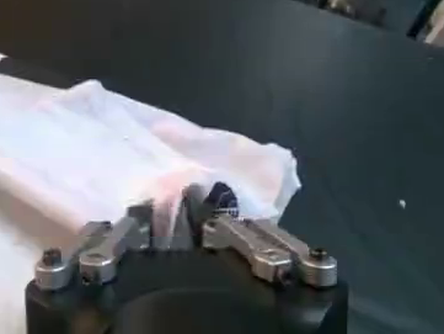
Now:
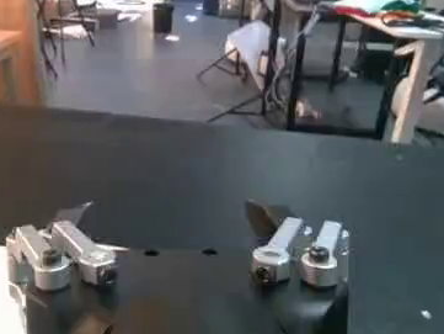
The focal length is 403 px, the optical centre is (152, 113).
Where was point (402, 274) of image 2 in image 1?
[392, 170]
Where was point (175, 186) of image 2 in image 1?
[185, 39]
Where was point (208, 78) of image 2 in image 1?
out of view
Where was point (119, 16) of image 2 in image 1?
out of view
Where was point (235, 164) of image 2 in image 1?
[254, 30]
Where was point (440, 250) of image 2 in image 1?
[437, 157]
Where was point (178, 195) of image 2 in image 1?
[187, 48]
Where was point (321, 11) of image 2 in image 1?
out of view
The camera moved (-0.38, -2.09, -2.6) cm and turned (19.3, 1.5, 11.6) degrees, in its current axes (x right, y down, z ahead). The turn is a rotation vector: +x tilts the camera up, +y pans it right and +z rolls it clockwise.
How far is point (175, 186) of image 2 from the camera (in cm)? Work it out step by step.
Match in image 1: (185, 39)
Lens distortion: small
With the camera's turn undone = (185, 39) rotated by (-19.3, -1.5, -11.6) degrees = (173, 171)
Shift in y = 171 - 186 = -15 px
Pixels from centre = 171 - 113 = 58 px
Depth = (focal length × move down - pixels from centre × move ahead) / shift = (403 × (-2.09) - 58 × (-2.6)) / (-15) = (-842.27 - (-150.8)) / (-15) = -691.47 / (-15) = 46.1 cm
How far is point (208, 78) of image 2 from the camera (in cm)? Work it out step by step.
Match in image 1: out of view, so can't triangulate
Estimated depth ≈ 363.5 cm
